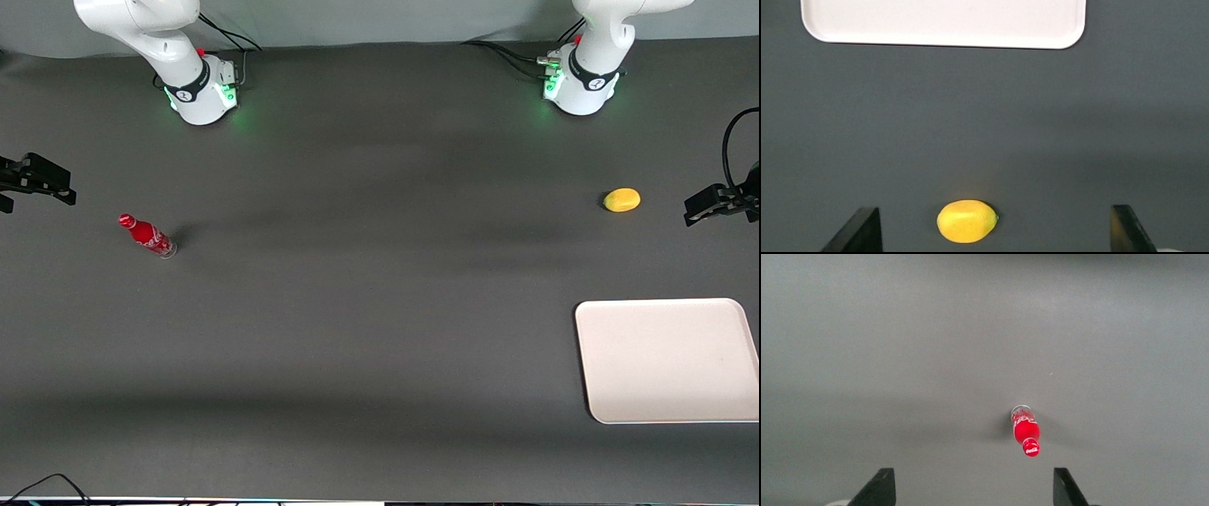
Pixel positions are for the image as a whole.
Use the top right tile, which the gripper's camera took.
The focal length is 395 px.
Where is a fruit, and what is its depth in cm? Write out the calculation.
Location: (967, 222)
Endpoints: (937, 221), (996, 221)
Span in the image = 996 - 937 = 59 px
Real span ≈ 8.4 cm
Distance from the camera = focal length · real span / span in the image = 395 · 8.4 / 59 = 56.2 cm
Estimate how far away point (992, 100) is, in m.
0.548
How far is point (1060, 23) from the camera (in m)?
0.527
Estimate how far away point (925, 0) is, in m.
0.525
